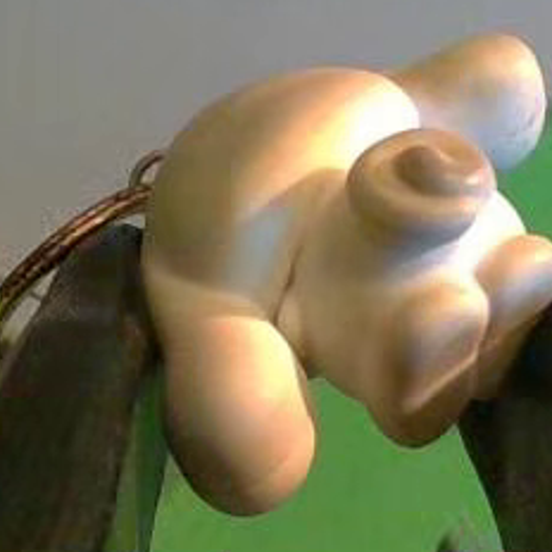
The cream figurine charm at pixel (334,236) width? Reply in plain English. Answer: My estimate is 35 mm.
